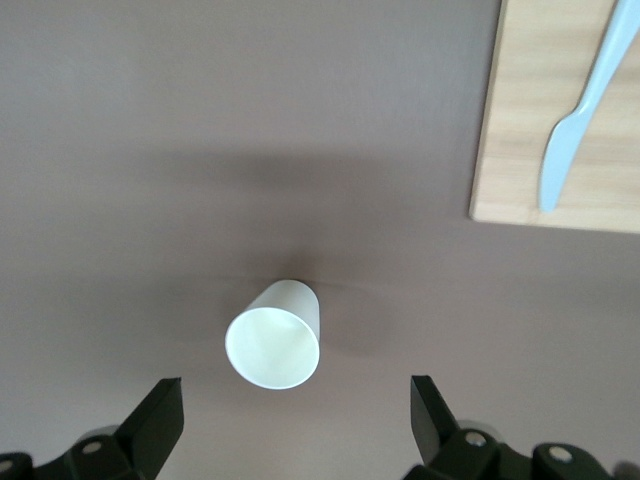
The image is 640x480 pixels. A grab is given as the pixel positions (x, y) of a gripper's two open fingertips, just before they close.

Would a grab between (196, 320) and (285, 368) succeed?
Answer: No

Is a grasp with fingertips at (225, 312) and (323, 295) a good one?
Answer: Yes

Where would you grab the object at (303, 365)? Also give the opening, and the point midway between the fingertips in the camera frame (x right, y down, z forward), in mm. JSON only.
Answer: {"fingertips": [[236, 305], [328, 343]], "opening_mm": 90, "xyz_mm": [-36, 74, 348]}

